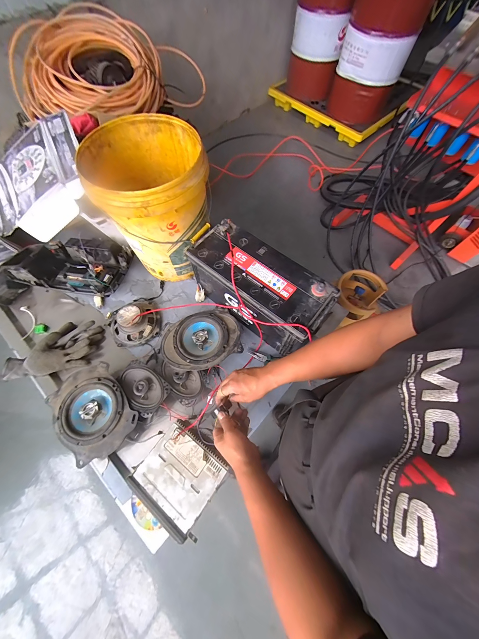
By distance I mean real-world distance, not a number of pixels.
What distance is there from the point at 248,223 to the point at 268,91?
70.7 cm

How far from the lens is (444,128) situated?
75.3 centimetres

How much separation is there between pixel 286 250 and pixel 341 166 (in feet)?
1.835

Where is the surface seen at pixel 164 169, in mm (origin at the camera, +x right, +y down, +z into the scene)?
(-220, -441, 681)

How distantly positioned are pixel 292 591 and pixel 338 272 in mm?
1459

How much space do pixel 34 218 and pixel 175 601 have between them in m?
1.729

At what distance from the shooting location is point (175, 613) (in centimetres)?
108.9

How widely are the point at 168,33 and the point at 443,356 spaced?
170.2 cm

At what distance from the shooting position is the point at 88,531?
1.221 metres

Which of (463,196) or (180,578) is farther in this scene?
(180,578)

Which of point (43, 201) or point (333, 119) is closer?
point (43, 201)

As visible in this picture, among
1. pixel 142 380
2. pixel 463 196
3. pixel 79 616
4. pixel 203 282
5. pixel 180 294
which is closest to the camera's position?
pixel 142 380

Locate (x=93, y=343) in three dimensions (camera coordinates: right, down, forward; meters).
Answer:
(-0.450, 0.074, 0.714)

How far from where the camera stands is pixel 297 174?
1.466 metres

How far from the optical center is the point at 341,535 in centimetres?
27.3

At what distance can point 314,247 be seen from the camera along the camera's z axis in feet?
4.922

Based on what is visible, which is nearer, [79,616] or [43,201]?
[43,201]

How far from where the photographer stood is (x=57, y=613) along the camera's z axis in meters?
1.119

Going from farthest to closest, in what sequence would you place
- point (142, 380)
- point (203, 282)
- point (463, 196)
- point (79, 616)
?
point (79, 616) > point (463, 196) > point (203, 282) > point (142, 380)

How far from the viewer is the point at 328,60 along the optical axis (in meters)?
0.900

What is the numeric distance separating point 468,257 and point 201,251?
4.241 ft

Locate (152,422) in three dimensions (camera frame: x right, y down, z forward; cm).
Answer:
(-24.7, 29.3, 65.6)

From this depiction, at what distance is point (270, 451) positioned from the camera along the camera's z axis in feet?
3.844
